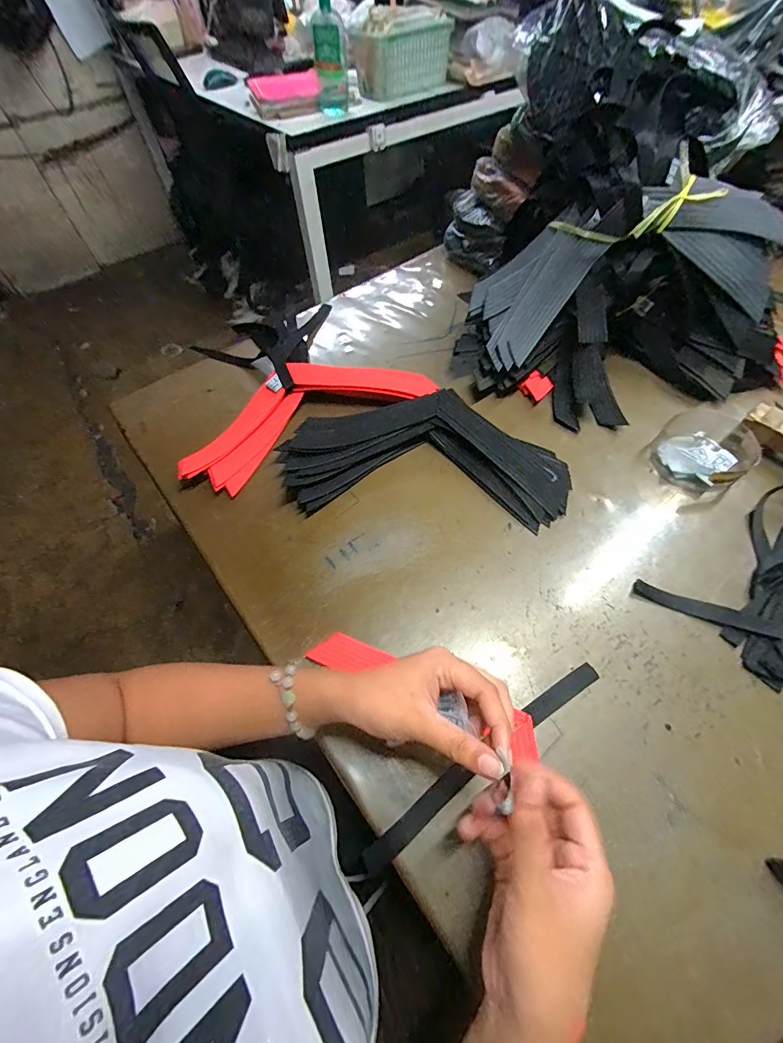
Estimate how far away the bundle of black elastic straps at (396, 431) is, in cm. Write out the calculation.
Endpoints: (277, 451), (569, 473)
Physical size ≈ 35.2 cm
Apparent size = sqrt((569 - 277)^2 + (473 - 451)^2) = 293 px
Focal length ≈ 410 px
Depth = focal length * physical size / apparent size = 410 * 35.2 / 293 = 49.3 cm
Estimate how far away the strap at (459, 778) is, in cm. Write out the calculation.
Endpoints: (353, 882), (598, 675)
Physical size ≈ 27.3 cm
Apparent size = sqrt((598 - 353)^2 + (882 - 675)^2) = 321 px
Depth = focal length * physical size / apparent size = 410 * 27.3 / 321 = 34.9 cm
